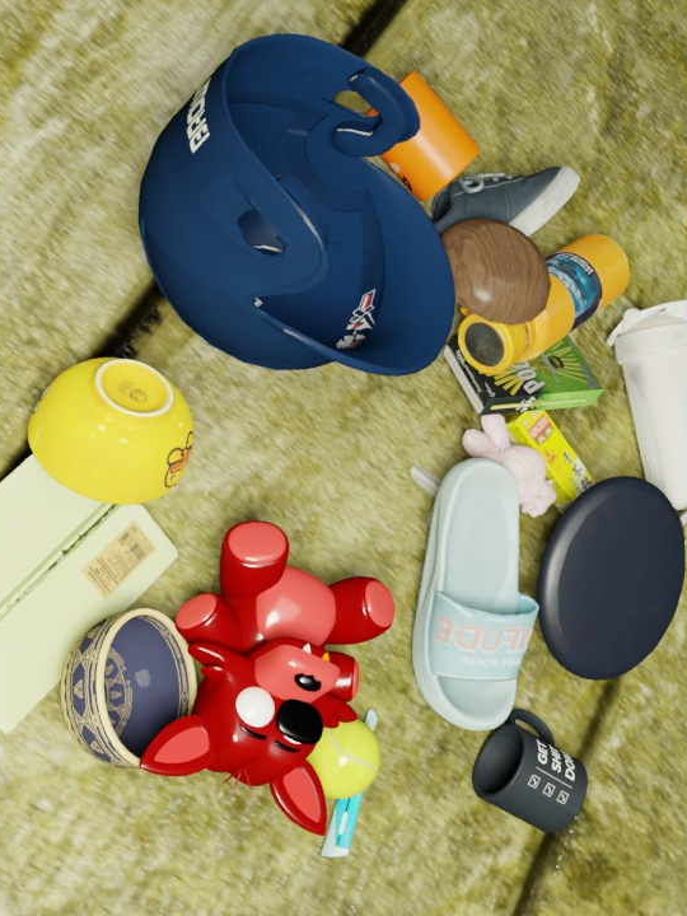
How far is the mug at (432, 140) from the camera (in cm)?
113.4
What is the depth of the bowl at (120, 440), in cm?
86.5
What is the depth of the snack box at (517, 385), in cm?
115.3
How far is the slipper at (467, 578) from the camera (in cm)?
103.3
